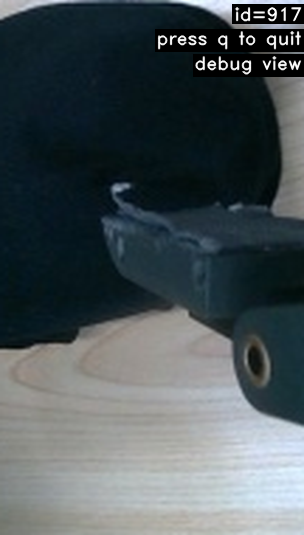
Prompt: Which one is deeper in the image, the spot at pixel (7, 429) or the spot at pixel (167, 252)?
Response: the spot at pixel (7, 429)

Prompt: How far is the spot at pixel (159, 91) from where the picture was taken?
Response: 13.6 cm

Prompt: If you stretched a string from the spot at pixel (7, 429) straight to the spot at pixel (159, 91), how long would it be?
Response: 13.5 cm

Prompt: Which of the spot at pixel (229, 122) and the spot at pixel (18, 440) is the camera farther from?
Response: the spot at pixel (18, 440)

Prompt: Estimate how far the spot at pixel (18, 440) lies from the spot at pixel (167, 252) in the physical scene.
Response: 15.6 cm

